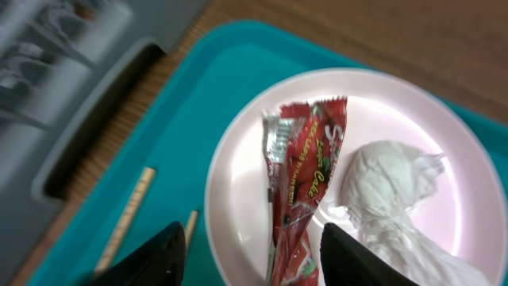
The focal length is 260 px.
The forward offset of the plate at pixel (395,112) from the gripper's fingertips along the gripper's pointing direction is 114mm.
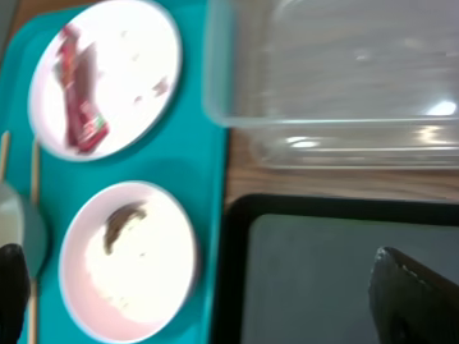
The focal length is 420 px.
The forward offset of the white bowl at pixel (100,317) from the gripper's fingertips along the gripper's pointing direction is 158mm.
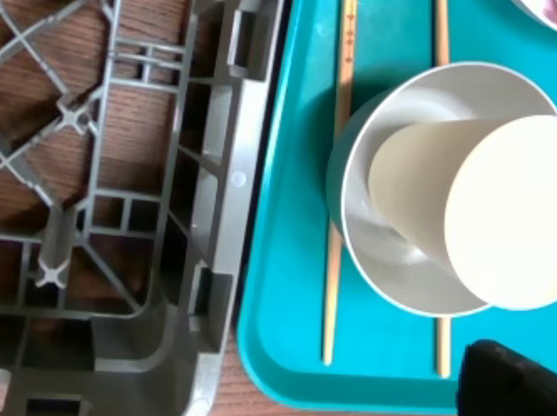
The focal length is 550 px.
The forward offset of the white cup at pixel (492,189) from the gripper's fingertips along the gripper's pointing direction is 109mm.
